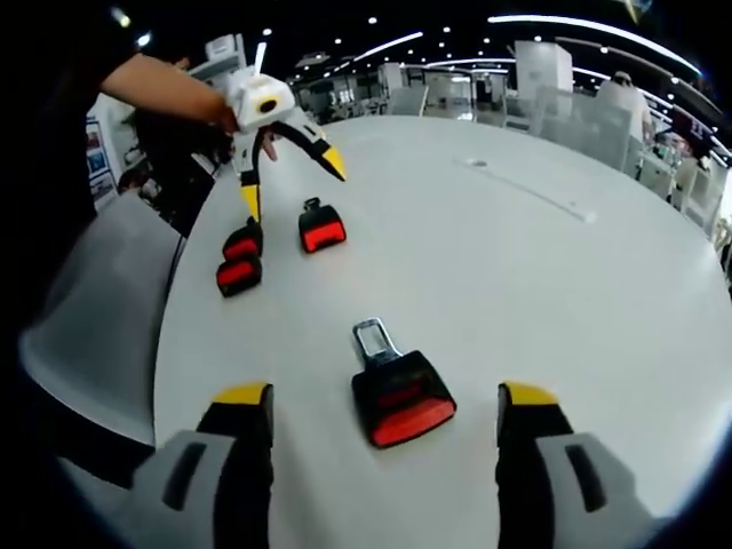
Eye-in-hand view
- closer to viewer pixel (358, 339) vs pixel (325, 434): Pixel (325, 434)
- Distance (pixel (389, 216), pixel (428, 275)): 11.9 cm
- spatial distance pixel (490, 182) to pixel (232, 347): 42.9 cm
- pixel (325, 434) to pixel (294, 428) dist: 2.2 cm
